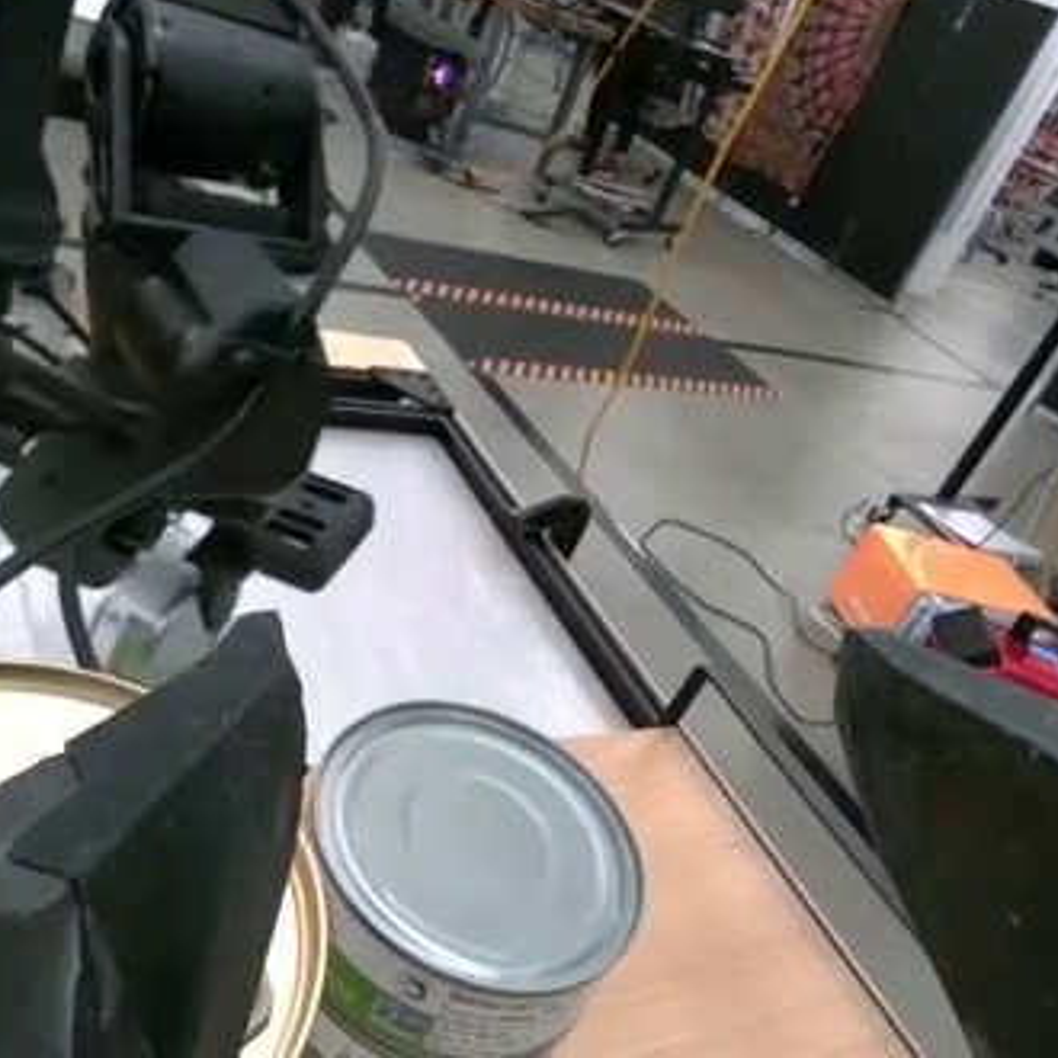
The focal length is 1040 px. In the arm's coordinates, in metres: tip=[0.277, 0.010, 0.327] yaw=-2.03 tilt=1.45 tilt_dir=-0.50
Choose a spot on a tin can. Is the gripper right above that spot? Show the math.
Tin can: pixel (485, 870)
Spot straight below the gripper: below the picture
Error right in the picture ≈ 0.032 m
Error up in the picture ≈ 0.091 m
Picture right, in the arm's axes = (cos(yaw), sin(yaw)) = (cos(-2.03), sin(-2.03)) = (-0.443, -0.896)
Picture up, in the arm's axes = (-sin(yaw), cos(yaw)) = (0.896, -0.443)
Move = error right × picture right + error up × picture up = 0.032 × (-0.443, -0.896) + 0.091 × (0.896, -0.443) = (0.067, -0.069) m
Goal = tip + move = (0.277, 0.010) + (0.067, -0.069) = (0.344, -0.059) m
Distance to move = √(0.067² + (-0.069)²) = 0.096 m
Lined up (within 0.02 m)? 0.096 ≥ 0.02, so no
